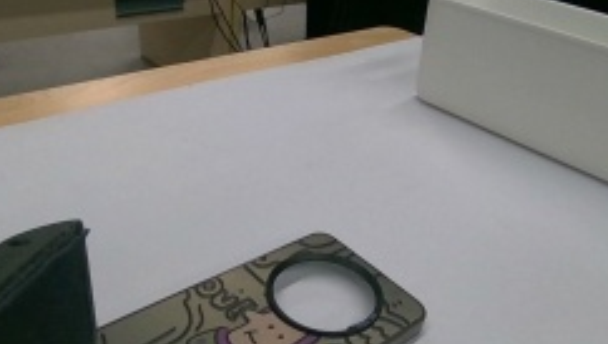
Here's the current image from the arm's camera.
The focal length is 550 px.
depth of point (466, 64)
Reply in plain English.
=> In camera coordinates, point (466, 64) has a depth of 44.9 cm.
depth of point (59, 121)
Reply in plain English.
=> In camera coordinates, point (59, 121) has a depth of 40.2 cm.
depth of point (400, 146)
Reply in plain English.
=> In camera coordinates, point (400, 146) has a depth of 42.2 cm.
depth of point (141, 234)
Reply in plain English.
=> In camera coordinates, point (141, 234) has a depth of 29.9 cm.
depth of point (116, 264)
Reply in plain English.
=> In camera coordinates, point (116, 264) has a depth of 27.5 cm.
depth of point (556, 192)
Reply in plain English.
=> In camera coordinates, point (556, 192) has a depth of 38.4 cm.
